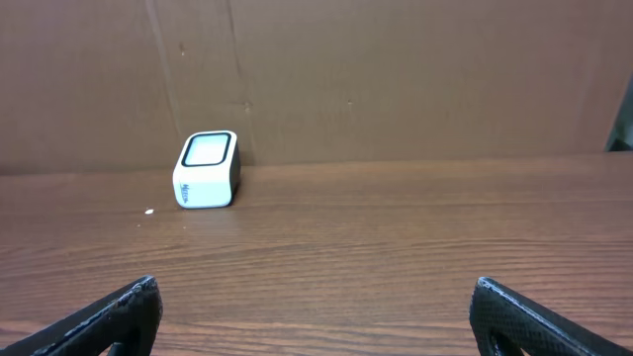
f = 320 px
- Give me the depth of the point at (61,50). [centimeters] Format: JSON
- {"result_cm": 58.4}
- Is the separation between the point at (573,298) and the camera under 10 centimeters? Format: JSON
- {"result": false}
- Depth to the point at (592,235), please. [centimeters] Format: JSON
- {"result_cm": 38.6}
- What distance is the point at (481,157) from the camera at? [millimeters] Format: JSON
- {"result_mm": 619}
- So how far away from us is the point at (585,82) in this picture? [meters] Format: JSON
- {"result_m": 0.553}
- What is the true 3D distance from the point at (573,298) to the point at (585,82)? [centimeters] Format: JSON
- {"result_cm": 43.5}
